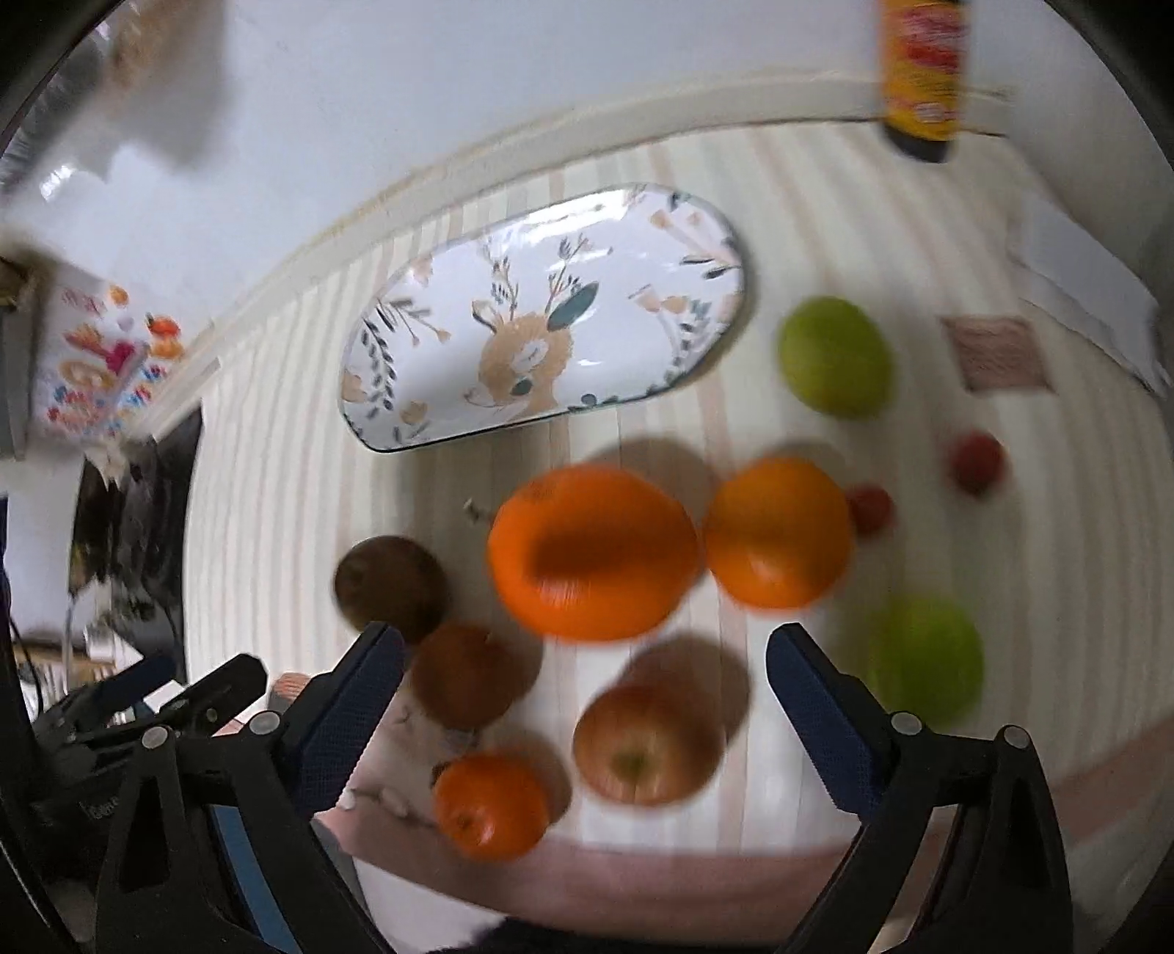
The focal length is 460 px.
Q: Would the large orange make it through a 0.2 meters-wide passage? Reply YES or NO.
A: YES.
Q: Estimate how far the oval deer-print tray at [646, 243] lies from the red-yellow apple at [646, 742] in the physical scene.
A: 0.249 meters.
